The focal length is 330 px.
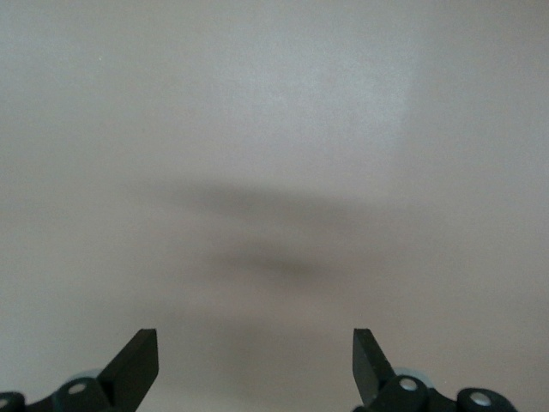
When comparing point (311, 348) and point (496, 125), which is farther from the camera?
point (311, 348)

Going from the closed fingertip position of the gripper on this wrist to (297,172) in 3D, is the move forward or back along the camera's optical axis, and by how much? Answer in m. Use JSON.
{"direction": "forward", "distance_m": 0.259}

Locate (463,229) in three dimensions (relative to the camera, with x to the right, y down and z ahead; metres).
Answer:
(0.240, 0.026, 0.425)

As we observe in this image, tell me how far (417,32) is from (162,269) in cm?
43.8

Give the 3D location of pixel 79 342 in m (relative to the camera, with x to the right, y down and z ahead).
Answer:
(-0.296, 0.198, 0.492)

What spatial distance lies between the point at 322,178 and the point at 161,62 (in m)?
0.244

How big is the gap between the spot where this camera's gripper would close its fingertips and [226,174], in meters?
0.290

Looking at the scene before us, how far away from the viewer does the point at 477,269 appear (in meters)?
0.434

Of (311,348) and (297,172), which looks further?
(311,348)

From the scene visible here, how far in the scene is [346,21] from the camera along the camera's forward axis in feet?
1.249

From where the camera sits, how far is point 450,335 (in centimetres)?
45.6

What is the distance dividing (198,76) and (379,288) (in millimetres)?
359

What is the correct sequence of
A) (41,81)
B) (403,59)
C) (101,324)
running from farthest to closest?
(101,324), (41,81), (403,59)

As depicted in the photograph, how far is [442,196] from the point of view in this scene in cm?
41.8

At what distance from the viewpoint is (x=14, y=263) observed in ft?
1.544

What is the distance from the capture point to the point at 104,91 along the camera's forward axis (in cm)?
41.4

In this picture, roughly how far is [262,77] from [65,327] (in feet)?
1.491

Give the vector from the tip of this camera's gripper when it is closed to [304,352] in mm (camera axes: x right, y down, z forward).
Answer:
(49, 142, 310)

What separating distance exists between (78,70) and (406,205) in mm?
445

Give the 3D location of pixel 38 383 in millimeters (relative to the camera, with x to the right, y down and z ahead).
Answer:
(-370, 269, 512)

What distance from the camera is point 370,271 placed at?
1.455ft

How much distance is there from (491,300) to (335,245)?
224 mm

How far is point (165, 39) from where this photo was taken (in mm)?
397

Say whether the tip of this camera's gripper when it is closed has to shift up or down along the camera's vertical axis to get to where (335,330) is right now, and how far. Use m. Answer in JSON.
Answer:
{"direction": "down", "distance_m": 0.106}

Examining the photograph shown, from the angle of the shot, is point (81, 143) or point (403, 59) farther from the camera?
point (81, 143)

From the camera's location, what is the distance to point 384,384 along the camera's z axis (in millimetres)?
111

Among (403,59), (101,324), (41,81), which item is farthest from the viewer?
(101,324)
